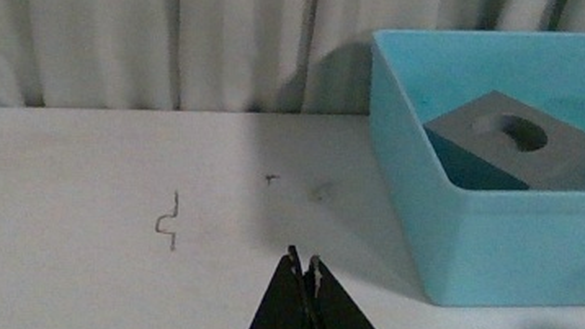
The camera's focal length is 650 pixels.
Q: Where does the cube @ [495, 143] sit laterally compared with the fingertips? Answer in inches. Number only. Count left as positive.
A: -7.0
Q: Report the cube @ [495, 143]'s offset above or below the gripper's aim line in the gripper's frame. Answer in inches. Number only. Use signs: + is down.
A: 6.6
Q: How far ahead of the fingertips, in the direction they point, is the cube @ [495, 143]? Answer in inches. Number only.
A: 12.1
